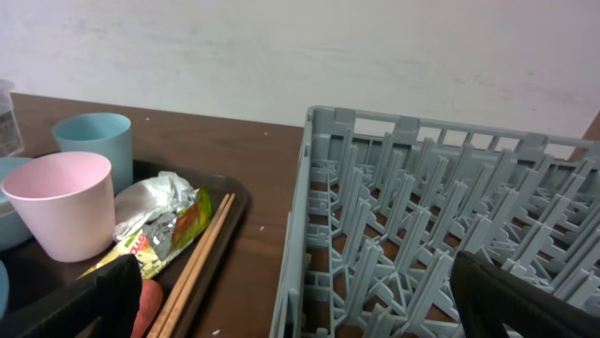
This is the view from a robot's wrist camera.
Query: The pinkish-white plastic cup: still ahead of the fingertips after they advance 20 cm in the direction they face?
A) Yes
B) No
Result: B) No
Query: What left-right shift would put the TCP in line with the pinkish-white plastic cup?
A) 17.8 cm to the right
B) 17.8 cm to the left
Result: B) 17.8 cm to the left
